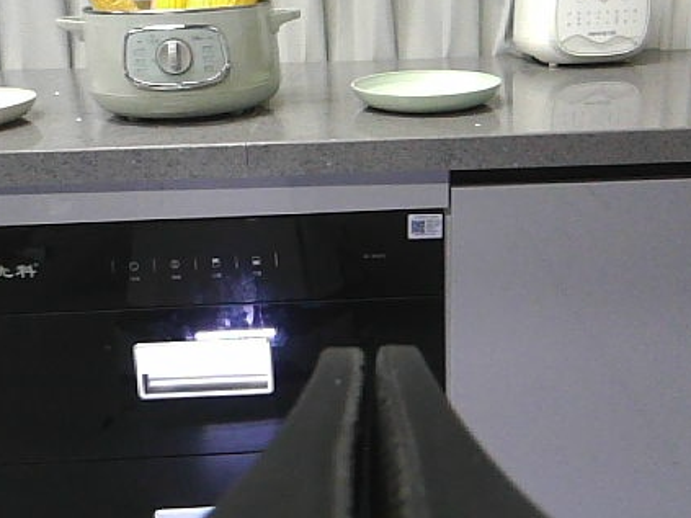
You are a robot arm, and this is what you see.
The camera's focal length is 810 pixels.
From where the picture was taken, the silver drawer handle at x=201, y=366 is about 0.998m away.
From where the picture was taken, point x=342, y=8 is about 1.450m away.
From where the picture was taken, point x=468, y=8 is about 1.425m away.
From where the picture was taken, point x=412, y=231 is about 0.932m away.
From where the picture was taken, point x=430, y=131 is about 0.899m away.
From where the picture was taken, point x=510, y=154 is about 0.880m away.
